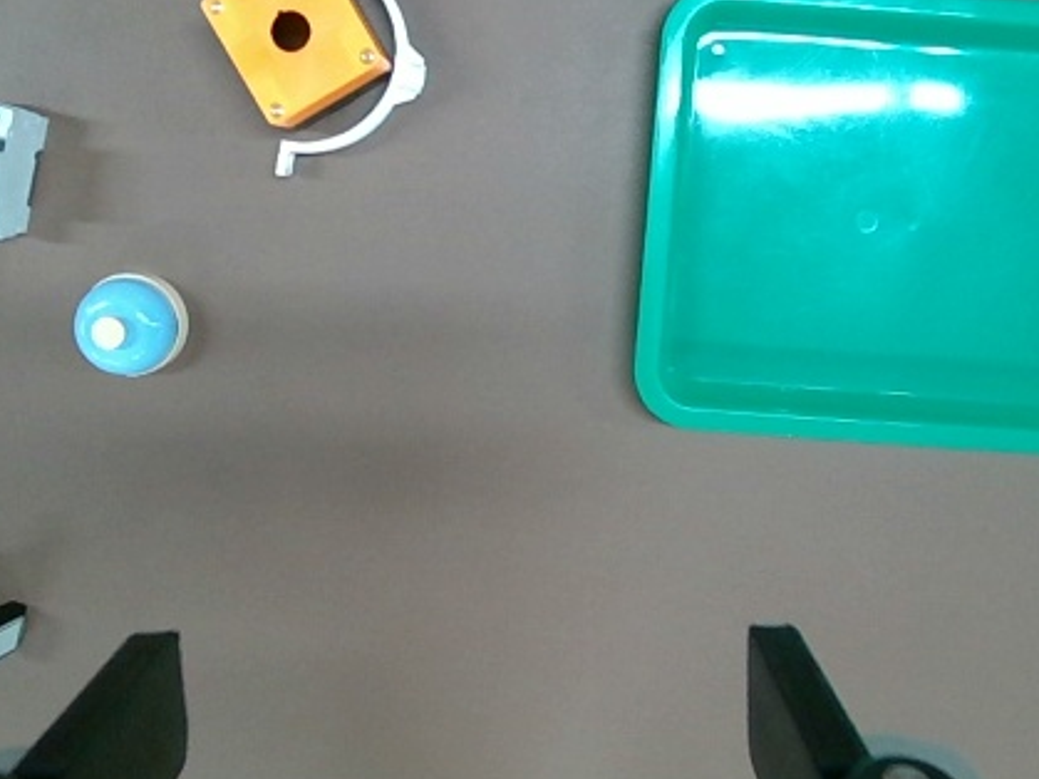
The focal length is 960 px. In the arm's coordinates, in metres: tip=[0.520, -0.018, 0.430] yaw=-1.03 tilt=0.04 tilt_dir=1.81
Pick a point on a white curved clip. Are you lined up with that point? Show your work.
White curved clip: at (410, 70)
Spot straight below the gripper: (530, 319)
Gap right in the image ~ -0.068 m
Gap up in the image ~ 0.151 m
Image right, in the arm's axes = (cos(yaw), sin(yaw)) = (cos(-1.03), sin(-1.03)) = (0.515, -0.857)
Image up, in the arm's axes = (-sin(yaw), cos(yaw)) = (0.857, 0.515)
Move = gap right * image right + gap up * image up = -0.068 * (0.515, -0.857) + 0.151 * (0.857, 0.515) = (0.094, 0.136) m
Goal = tip + move = (0.520, -0.018) + (0.094, 0.136) = (0.614, 0.118) m
Distance to move = sqrt(0.094**2 + 0.136**2) = 0.165 m
Lined up (within 0.02 m)? 0.165 >= 0.02, so no
